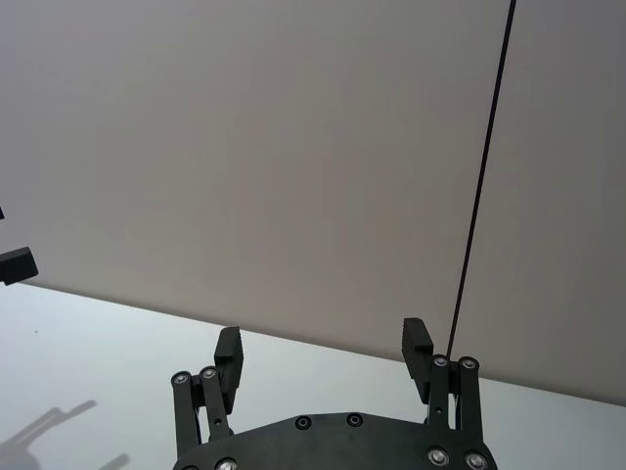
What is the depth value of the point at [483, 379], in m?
0.447 m

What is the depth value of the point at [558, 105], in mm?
373 mm

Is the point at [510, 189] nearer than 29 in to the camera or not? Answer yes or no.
yes

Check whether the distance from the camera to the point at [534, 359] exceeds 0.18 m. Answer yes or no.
yes

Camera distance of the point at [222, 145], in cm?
47.4 cm

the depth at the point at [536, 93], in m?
0.376 m

